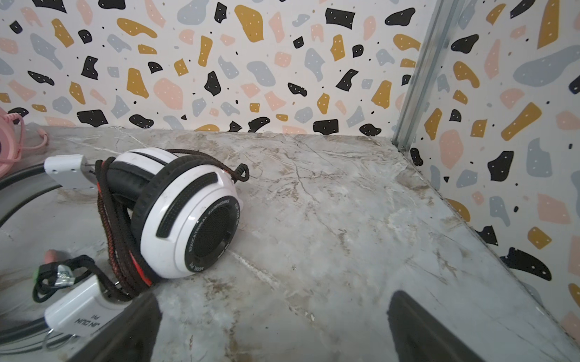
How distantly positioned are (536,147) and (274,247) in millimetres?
337

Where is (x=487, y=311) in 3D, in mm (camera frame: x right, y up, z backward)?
(176, -109, -232)

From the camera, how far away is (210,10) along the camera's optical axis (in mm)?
391

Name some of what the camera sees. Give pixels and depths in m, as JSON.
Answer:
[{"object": "white-and-black headset", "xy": [180, 193], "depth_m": 0.176}]

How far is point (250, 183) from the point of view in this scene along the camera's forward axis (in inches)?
13.62

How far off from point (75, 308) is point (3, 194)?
151 millimetres

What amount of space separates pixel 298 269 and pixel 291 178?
0.15 metres

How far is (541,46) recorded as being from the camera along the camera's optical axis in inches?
11.83

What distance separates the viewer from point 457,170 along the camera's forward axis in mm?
417

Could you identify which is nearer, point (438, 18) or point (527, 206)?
point (527, 206)

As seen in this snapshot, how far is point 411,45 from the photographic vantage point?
17.78 inches

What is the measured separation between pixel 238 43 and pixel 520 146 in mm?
448

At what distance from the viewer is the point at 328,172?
387 mm

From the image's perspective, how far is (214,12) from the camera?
1.290 feet

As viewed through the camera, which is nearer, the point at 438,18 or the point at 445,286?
the point at 445,286

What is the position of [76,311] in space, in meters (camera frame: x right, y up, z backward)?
(-0.145, -0.083, -0.156)

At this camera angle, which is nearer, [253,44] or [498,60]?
[498,60]

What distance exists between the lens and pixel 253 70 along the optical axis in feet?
1.48
